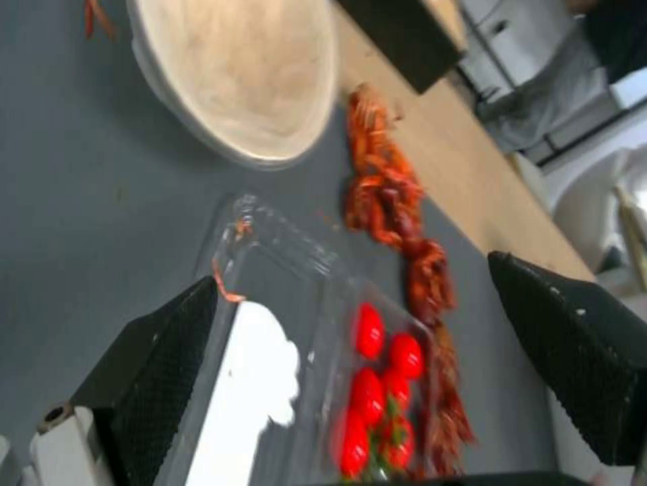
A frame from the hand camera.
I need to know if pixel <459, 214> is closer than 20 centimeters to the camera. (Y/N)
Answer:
N.
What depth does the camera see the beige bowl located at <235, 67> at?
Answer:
Maybe 27.5 centimeters.
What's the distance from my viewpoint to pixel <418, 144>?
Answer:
Approximately 46.0 centimeters.
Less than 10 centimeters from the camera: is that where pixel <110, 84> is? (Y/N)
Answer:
N.
